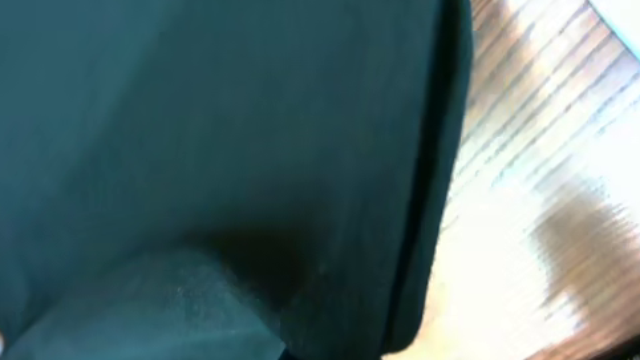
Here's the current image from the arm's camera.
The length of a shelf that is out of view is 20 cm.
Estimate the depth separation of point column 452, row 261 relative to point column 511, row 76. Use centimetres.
5.6
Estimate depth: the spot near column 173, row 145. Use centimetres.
32.7
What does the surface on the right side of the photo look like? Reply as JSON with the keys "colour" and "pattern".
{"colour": "light brown", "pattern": "thin parallel lines"}
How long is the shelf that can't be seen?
The shelf is 20 cm long.
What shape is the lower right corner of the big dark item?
The corner is rounded.
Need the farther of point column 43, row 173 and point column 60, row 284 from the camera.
point column 60, row 284
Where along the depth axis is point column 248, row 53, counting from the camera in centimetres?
27.5
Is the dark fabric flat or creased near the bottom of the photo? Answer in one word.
Creased
